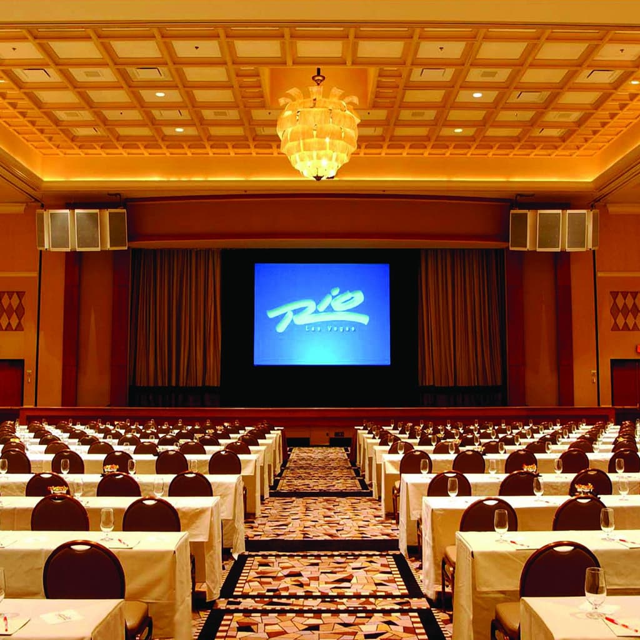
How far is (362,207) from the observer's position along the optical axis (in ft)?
55.6

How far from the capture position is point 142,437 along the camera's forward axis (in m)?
10.3

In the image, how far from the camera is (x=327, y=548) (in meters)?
6.61

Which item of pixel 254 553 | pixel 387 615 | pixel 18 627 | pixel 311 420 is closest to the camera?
pixel 18 627

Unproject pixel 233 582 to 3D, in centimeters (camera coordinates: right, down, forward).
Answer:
(-65, 199, 556)

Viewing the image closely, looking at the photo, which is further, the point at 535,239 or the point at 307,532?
the point at 535,239

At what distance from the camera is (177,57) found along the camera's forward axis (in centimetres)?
1134

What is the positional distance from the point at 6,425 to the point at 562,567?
10597mm

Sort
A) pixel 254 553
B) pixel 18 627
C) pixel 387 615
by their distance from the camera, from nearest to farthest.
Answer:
1. pixel 18 627
2. pixel 387 615
3. pixel 254 553

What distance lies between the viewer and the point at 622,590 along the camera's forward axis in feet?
12.4

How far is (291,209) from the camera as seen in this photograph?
55.5 ft

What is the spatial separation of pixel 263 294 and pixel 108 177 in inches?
185

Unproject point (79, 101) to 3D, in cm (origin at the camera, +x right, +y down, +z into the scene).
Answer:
(-426, -387, 1302)

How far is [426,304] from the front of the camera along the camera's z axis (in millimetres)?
19047

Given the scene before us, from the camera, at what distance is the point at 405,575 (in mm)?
5719

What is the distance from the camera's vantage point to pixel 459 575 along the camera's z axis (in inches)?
155

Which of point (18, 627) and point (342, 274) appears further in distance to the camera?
point (342, 274)

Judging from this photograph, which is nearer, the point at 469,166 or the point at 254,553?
the point at 254,553

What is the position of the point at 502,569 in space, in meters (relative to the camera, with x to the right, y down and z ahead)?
(0.92, 1.25, 3.70)

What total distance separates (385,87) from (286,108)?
2.50 metres

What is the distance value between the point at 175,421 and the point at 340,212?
19.6 ft

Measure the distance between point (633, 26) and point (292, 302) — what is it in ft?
37.9

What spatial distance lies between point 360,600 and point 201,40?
844 centimetres
